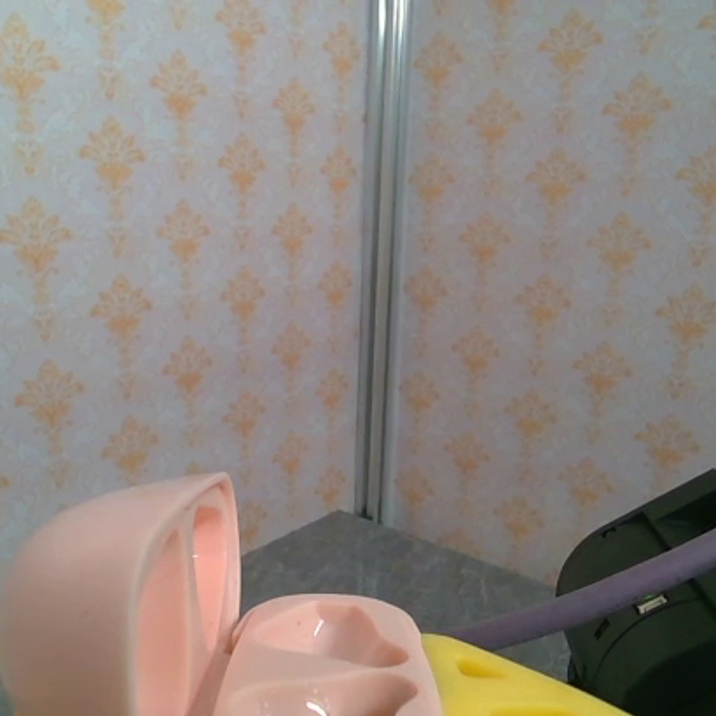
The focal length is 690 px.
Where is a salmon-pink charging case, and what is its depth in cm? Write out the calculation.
Location: (297, 715)
Opposite edges: (0, 656), (425, 656)
Apparent span = 425 − 0 = 425 px
True span ≈ 4.0 cm
Depth = focal length × true span ÷ apparent span = 690 × 4.0 ÷ 425 = 6.5 cm
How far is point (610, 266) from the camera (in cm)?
66.4
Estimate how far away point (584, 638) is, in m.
0.185
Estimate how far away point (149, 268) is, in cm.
60.0
